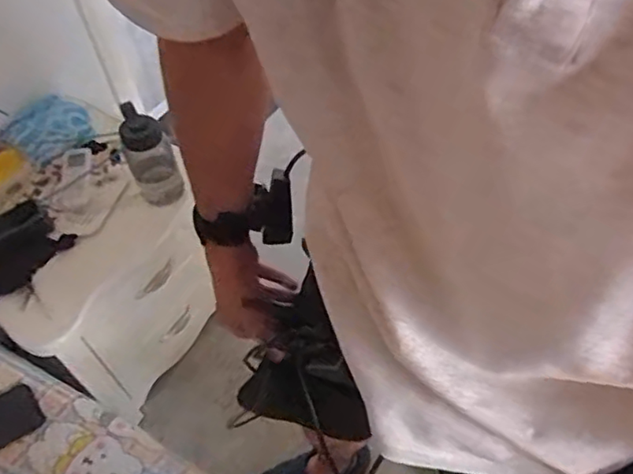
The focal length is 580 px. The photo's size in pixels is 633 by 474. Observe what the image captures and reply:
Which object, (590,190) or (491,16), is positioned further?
(590,190)

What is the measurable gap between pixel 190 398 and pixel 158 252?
0.462 meters

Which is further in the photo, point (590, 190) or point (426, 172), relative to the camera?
point (426, 172)

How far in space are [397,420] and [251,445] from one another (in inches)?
40.38

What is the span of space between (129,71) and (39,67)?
0.249 meters

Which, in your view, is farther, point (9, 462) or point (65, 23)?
point (65, 23)

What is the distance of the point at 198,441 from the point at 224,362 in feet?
0.668

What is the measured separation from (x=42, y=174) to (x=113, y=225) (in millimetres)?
195

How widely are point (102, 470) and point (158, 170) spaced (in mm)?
557

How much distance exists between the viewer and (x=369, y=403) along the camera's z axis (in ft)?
1.471

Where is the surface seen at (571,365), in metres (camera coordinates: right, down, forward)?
(0.138, 0.070, 0.298)

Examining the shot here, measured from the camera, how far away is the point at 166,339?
138.4cm

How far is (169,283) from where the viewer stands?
1.307 metres

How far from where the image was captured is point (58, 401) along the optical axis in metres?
1.002

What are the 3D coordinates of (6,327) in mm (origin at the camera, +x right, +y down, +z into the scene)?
(-515, 153, 1046)

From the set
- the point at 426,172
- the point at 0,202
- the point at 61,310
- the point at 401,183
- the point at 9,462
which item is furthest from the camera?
the point at 0,202

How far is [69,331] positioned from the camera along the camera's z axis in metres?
1.064

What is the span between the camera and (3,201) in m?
1.194

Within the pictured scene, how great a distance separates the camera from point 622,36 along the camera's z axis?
0.549 ft

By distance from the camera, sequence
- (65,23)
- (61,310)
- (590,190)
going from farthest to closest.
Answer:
1. (65,23)
2. (61,310)
3. (590,190)

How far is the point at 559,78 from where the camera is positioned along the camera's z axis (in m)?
0.183

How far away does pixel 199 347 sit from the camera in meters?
1.516

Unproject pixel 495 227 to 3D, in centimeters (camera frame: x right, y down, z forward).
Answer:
(8.3, -0.4, 26.1)
